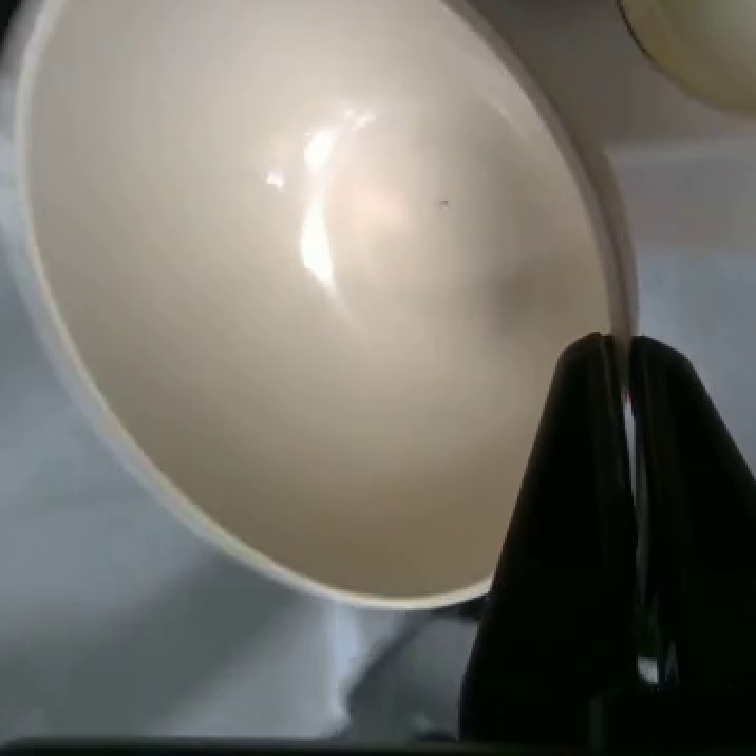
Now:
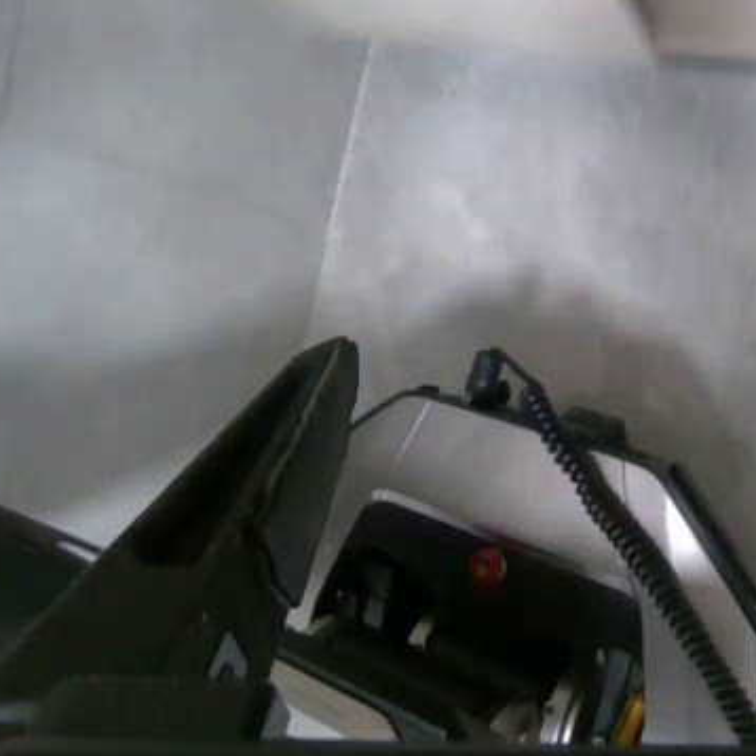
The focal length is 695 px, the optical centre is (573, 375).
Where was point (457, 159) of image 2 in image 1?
hidden
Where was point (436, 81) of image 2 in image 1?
hidden
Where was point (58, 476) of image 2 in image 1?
out of view
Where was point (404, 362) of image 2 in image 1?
hidden
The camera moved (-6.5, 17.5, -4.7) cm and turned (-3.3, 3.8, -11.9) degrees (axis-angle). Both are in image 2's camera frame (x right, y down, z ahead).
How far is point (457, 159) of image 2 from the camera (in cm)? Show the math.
Match in image 1: hidden, so can't triangulate
Depth ≈ 87.0 cm
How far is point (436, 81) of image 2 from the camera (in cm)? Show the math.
Match in image 1: hidden, so can't triangulate
Depth ≈ 87.6 cm
